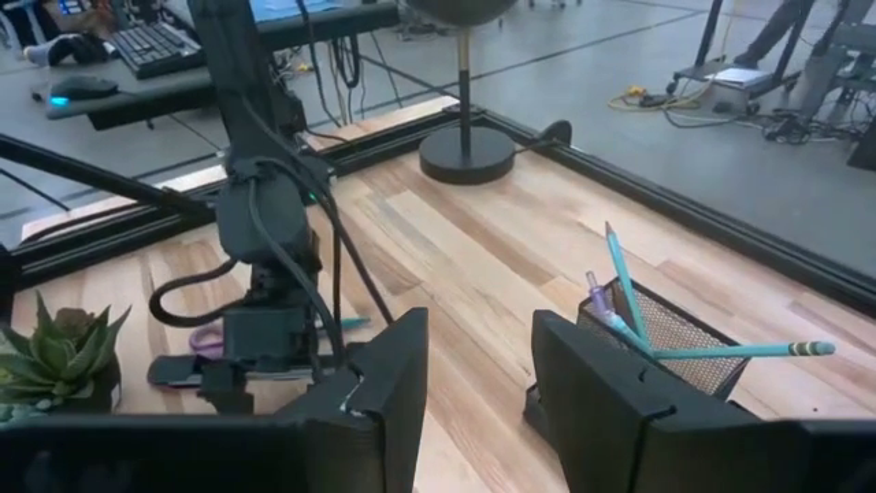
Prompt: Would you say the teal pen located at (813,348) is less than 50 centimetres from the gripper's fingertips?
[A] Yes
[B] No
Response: [A]

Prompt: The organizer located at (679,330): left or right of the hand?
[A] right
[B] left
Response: [A]

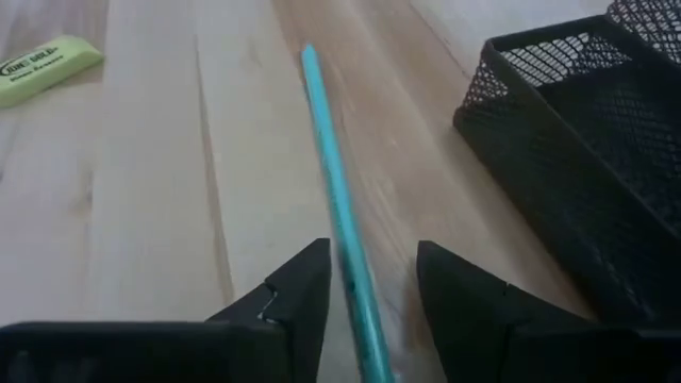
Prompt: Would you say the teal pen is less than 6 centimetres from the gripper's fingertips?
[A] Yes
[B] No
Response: [A]

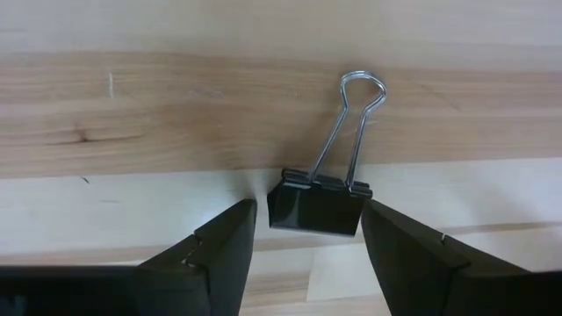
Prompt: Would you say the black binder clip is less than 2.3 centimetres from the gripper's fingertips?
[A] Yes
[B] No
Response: [A]

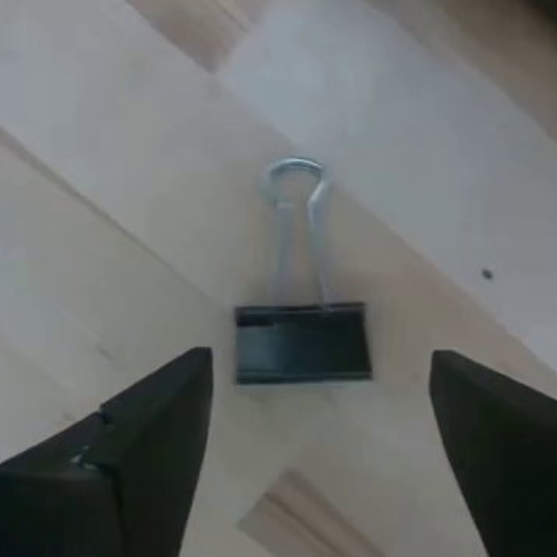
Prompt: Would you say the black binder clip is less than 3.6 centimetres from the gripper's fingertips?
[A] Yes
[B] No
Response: [A]

